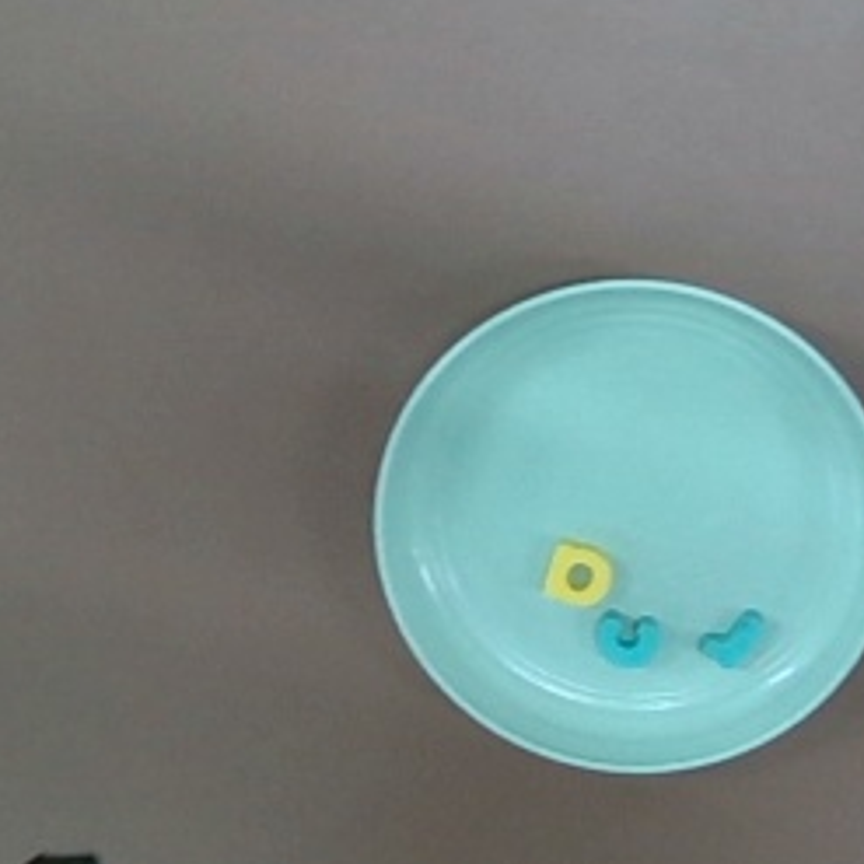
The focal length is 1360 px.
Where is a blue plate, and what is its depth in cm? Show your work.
Position in the image: (645, 435)
Endpoints: (636, 281), (636, 771)
Apparent size = 771 - 281 = 490 px
Actual size: about 19.6 cm
Depth = focal length * actual size / apparent size = 1360 * 19.6 / 490 = 54.4 cm
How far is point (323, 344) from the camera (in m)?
0.530
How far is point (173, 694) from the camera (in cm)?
56.8
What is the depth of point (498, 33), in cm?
50.0
